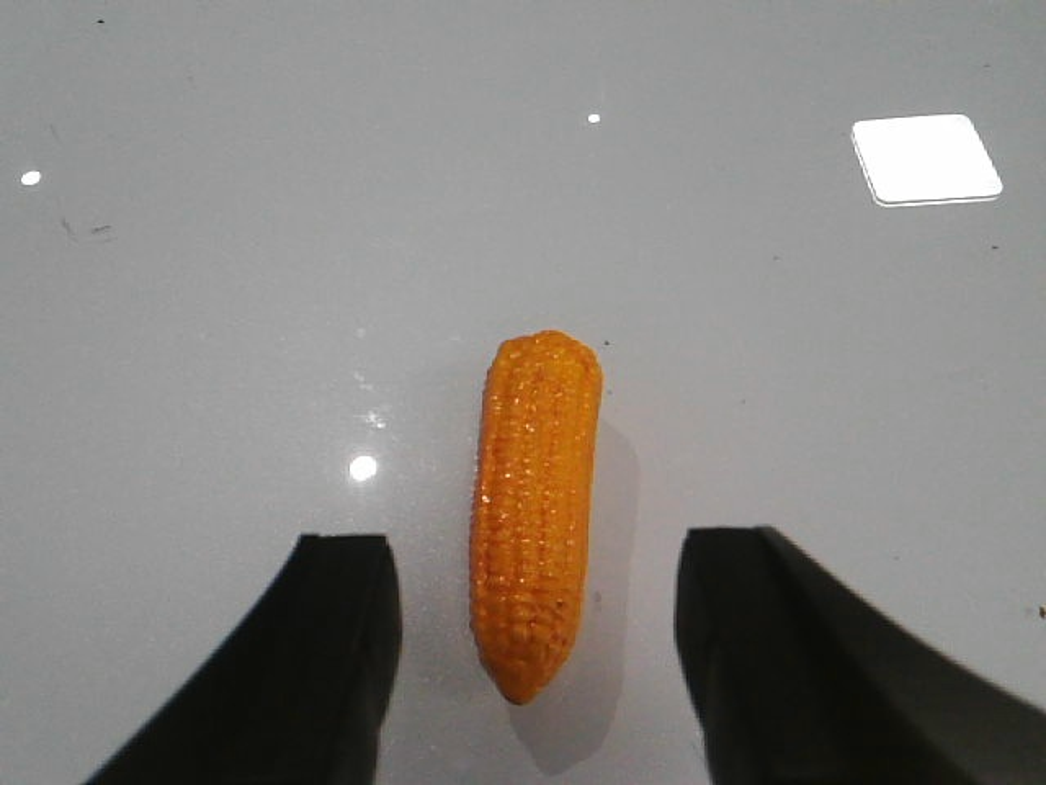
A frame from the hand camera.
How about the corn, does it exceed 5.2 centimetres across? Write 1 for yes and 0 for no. 0
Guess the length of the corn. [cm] 13.4
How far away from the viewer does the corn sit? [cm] 26.1
